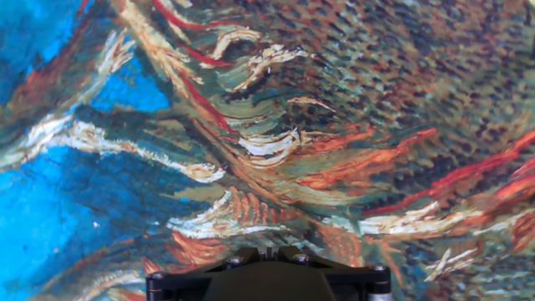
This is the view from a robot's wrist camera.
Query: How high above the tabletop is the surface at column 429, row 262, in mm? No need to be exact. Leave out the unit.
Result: 0
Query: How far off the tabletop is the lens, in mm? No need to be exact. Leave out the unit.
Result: 277
